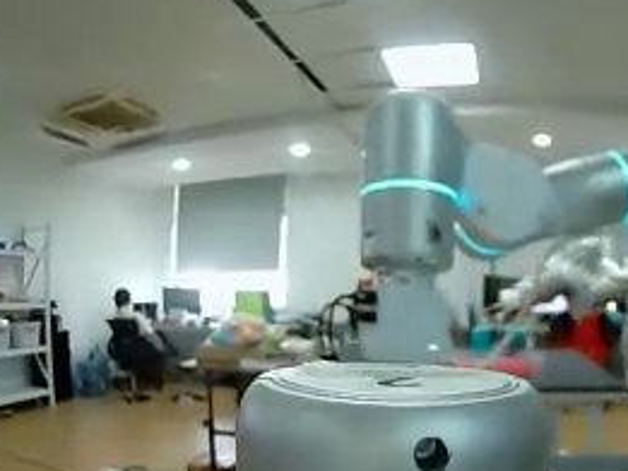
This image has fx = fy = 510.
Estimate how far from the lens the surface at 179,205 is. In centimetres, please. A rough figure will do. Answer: 571 cm
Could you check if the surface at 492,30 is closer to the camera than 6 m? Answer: yes
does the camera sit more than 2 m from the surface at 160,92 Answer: yes
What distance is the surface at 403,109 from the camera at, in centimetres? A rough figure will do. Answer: 52 cm
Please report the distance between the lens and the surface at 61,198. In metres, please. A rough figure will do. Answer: 5.00 m
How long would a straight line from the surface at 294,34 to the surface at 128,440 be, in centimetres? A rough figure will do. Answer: 296 cm
